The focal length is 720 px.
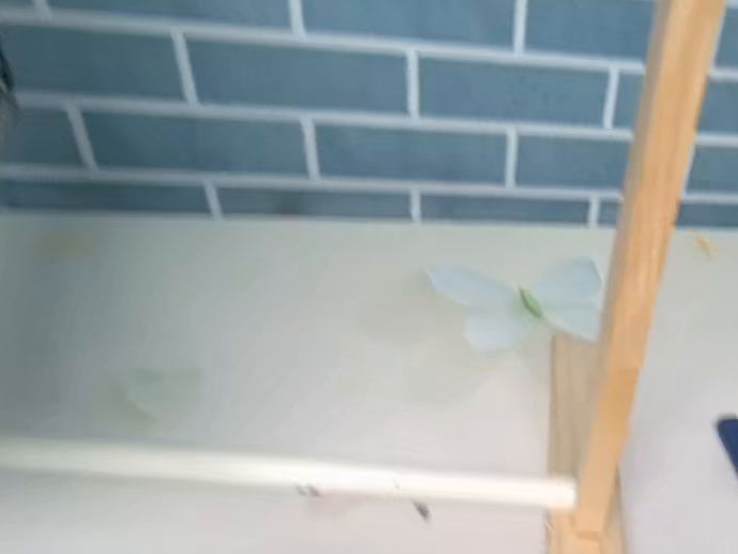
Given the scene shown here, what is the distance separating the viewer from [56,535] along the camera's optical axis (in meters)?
0.309

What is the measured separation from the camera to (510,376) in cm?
37.1

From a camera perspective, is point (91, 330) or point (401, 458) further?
point (91, 330)

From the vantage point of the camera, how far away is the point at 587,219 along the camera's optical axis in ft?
1.674

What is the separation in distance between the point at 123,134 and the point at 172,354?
164mm

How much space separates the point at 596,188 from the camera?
1.639 ft

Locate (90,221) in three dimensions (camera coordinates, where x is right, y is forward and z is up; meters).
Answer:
(-0.155, 0.510, 0.025)

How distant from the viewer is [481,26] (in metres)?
0.457

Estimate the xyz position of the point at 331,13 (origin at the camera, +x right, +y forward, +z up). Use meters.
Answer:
(-0.014, 0.464, 0.135)

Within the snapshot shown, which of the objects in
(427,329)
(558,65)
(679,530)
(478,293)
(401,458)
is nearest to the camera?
(679,530)

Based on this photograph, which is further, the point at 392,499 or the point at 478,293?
the point at 478,293

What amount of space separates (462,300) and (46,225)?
0.249m

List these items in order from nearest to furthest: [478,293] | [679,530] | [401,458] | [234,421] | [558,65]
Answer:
[679,530], [401,458], [234,421], [478,293], [558,65]

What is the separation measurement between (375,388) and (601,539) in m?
0.140

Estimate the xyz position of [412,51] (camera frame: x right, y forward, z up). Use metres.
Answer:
(0.032, 0.469, 0.122)

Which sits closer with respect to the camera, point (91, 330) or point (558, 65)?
point (91, 330)

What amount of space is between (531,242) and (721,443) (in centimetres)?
19.5

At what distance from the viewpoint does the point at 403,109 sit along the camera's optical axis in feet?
1.595

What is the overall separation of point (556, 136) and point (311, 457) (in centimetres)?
26.6

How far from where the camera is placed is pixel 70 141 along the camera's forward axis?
20.37 inches

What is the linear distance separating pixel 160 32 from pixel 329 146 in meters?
0.101

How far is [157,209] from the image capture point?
0.534 m

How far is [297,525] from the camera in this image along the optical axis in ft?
0.989
